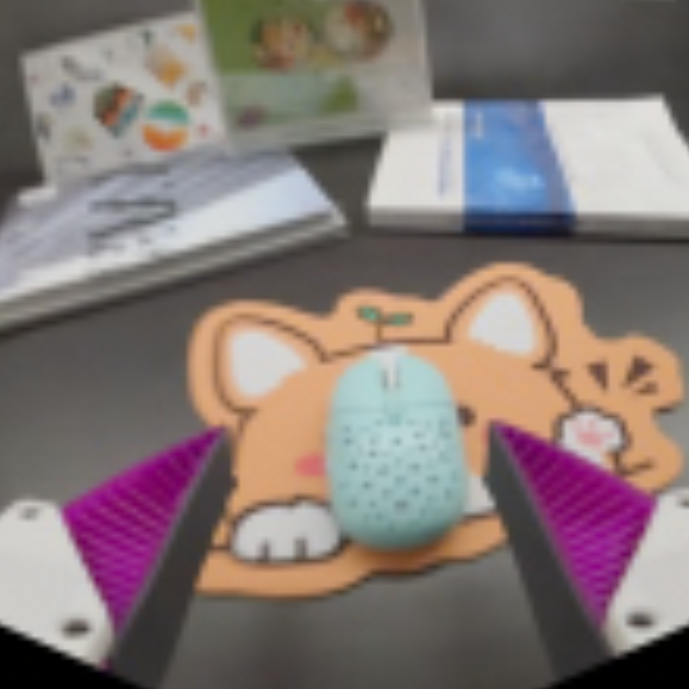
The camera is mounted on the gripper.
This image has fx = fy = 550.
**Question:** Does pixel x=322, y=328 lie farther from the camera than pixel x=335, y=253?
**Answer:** no

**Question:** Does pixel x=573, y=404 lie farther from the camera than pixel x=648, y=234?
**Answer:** no

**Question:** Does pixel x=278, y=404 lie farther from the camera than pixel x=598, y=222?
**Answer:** no

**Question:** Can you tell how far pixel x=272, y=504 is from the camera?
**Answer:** 24.4 cm

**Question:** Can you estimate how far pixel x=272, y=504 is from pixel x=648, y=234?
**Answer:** 32.3 cm

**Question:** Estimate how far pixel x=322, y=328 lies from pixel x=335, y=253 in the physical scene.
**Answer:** 8.6 cm

